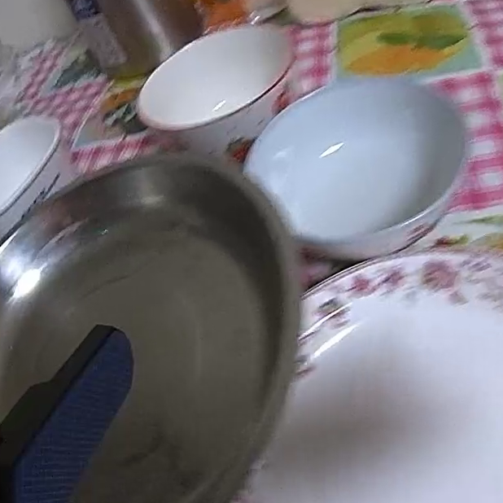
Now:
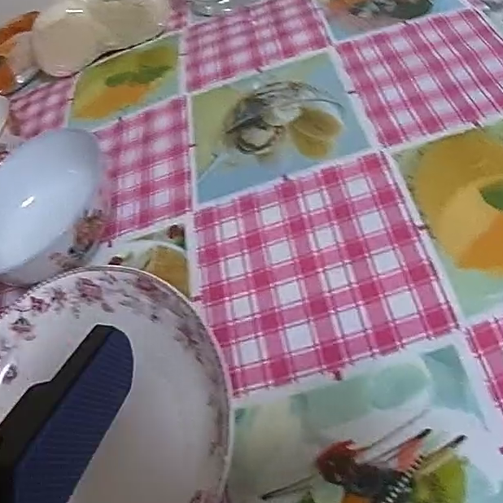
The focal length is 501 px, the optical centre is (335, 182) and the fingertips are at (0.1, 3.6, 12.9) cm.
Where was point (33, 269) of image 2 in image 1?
[374, 242]
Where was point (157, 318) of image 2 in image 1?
out of view
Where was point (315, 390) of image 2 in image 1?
out of view
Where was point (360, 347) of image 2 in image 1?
out of view
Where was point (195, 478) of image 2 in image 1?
out of view
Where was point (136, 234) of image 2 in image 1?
[467, 215]
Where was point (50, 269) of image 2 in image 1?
[395, 245]
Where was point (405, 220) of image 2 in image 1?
out of view
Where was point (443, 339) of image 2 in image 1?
out of view
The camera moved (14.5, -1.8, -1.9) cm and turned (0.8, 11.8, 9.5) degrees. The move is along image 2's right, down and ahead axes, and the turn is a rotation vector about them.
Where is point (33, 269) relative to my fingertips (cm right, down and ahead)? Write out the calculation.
Match in image 1: (374, 242)
Lens distortion: too large to triangulate
Depth ~ 23.5 cm
Right of the camera ~ -16.5 cm
Down from the camera ~ 4.8 cm
From the fingertips = (right, down, depth) - fingertips = (-16.5, 4.8, 23.5) - (0.1, 3.6, 12.9) = (-16.6, 1.2, 10.6) cm
Would the fingertips close on that exact spot? no
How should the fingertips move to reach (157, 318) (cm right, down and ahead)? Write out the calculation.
Match in image 1: out of view, so can't triangulate
Depth ~ 23.9 cm
Right of the camera ~ -9.1 cm
Down from the camera ~ 7.0 cm
From the fingertips = (right, down, depth) - fingertips = (-9.1, 7.0, 23.9) - (0.1, 3.6, 12.9) = (-9.2, 3.4, 11.0) cm
Would the fingertips close on that exact spot? no
